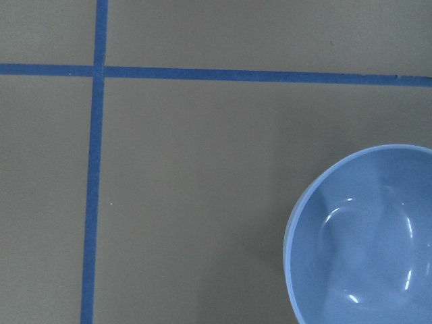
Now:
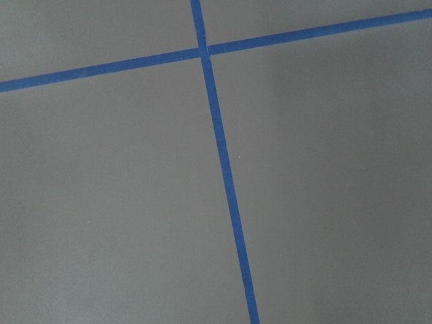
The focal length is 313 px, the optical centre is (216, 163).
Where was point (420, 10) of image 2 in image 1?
[364, 75]
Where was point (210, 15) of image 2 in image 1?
[116, 34]
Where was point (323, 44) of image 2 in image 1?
[240, 90]
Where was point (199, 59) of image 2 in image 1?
[91, 78]
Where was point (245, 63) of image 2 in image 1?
[143, 93]
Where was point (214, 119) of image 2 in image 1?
[91, 150]
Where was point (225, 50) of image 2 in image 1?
[123, 74]
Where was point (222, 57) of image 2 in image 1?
[118, 82]
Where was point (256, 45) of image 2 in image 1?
[161, 76]
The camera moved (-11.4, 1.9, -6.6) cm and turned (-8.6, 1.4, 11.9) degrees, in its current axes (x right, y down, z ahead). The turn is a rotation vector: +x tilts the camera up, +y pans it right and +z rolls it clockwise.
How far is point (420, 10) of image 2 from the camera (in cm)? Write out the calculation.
Match in image 1: (364, 75)
Lens distortion: small
With the camera's turn undone = (364, 75) rotated by (8.6, -1.4, -11.9) degrees = (336, -7)
Parallax in x = 336 - 420 = -84 px
Pixels from centre = 336 - 216 = 120 px
Depth = (focal length · move right - pixels from centre · move ahead) / parallax = (313 · (-11.4) - 120 · (-6.6)) / (-84) = (-3568.2 - (-792)) / (-84) = -2776.2 / (-84) = 33.0 cm
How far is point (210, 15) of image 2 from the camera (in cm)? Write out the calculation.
Match in image 1: (116, 34)
Lens distortion: small
With the camera's turn undone = (116, 34) rotated by (8.6, -1.4, -11.9) degrees = (68, 1)
Parallax in x = 68 - 210 = -142 px
Pixels from centre = 68 - 216 = -148 px
Depth = (focal length · move right - pixels from centre · move ahead) / parallax = (313 · (-11.4) - (-148) · (-6.6)) / (-142) = (-3568.2 - 976.8) / (-142) = -4545 / (-142) = 32.0 cm
